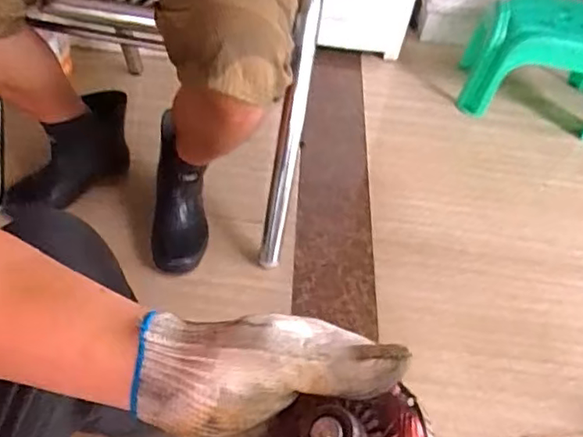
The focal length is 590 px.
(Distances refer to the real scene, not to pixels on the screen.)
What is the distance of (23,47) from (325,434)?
2.535ft

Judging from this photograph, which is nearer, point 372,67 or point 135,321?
point 135,321

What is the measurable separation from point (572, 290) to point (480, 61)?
2.251ft

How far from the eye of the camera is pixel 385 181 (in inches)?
53.01

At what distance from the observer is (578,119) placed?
1685 mm

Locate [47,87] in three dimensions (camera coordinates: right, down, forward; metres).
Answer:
(-0.384, -0.204, 0.915)

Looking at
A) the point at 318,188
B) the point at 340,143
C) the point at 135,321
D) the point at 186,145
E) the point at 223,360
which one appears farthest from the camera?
the point at 340,143

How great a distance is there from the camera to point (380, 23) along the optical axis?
66.38 inches

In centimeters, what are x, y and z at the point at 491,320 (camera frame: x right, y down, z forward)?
(35.3, 18.4, 107.8)

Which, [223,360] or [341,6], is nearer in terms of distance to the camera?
[223,360]

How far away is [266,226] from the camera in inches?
44.86

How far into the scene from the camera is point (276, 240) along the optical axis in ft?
3.703

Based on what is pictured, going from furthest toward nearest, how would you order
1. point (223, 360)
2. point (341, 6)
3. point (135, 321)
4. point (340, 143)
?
point (341, 6) > point (340, 143) > point (135, 321) > point (223, 360)

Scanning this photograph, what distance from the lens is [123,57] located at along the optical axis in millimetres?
1484

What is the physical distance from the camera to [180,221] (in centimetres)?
107.9

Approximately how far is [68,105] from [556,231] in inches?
39.48

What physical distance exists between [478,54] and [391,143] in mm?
350

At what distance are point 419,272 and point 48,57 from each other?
736 millimetres

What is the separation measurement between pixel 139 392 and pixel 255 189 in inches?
36.00

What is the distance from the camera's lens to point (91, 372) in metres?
0.311

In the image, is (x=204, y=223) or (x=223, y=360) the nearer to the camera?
(x=223, y=360)

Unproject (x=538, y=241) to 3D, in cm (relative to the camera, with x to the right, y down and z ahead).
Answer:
(50.4, 5.1, 126.6)

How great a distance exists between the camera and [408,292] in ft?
3.535
